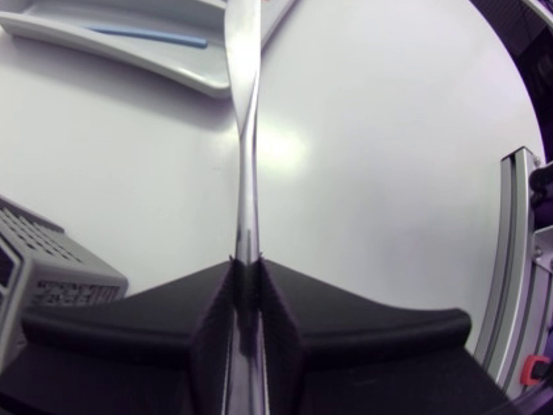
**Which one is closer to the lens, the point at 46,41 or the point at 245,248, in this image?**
the point at 245,248

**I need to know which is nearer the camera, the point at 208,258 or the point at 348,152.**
the point at 208,258

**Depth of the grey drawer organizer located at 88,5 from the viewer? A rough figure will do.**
~235 millimeters

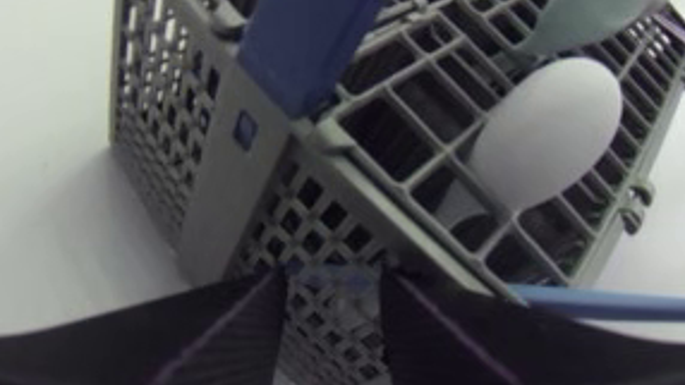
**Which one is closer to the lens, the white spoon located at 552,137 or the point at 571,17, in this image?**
the white spoon located at 552,137

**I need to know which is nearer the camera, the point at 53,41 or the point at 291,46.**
the point at 291,46

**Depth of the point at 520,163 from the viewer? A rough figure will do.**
~118 millimeters

